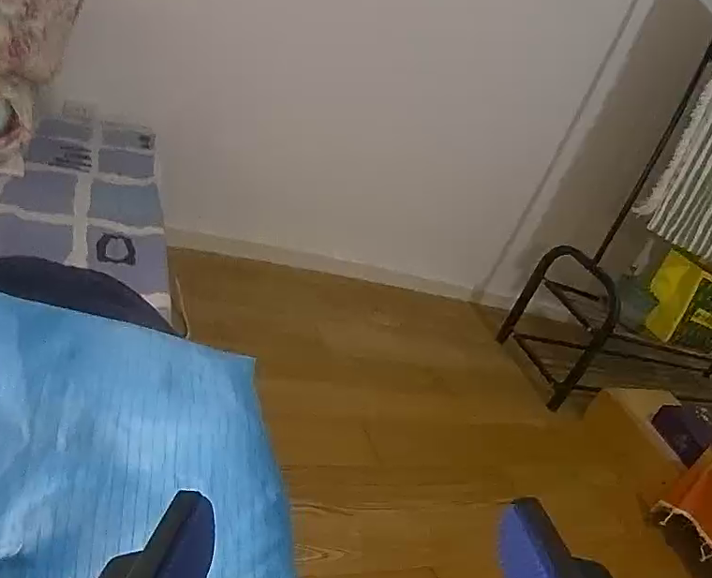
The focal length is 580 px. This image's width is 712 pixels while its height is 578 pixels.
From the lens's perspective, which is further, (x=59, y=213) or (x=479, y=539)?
(x=479, y=539)

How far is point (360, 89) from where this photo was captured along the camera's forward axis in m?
1.544

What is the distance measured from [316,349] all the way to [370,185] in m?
0.598

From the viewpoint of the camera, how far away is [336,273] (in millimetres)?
1827

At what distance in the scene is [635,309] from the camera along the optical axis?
72.90 inches

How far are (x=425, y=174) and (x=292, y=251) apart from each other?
487mm

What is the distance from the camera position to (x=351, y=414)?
1270 millimetres

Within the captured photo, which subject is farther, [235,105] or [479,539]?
[235,105]

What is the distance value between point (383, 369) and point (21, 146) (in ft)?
3.317

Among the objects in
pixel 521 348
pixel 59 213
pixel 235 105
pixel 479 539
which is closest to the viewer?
pixel 59 213

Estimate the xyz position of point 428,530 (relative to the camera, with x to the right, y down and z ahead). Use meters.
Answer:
(0.147, 0.477, 1.058)

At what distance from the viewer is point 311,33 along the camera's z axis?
1.400 metres

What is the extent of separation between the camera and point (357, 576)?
34.30 inches

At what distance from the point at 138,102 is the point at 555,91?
1.280m

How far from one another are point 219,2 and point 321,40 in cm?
29.3

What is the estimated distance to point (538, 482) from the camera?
1.328 metres

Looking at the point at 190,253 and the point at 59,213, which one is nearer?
the point at 59,213

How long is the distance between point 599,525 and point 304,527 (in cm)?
79.4

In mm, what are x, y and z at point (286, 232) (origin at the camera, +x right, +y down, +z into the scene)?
(-215, -175, 1758)

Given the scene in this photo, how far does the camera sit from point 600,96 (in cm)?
178.7

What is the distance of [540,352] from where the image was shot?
193.4 cm

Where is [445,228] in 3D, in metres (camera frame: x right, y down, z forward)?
(0.307, -0.211, 1.948)

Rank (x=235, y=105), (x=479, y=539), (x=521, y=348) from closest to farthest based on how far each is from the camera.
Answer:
(x=479, y=539), (x=235, y=105), (x=521, y=348)
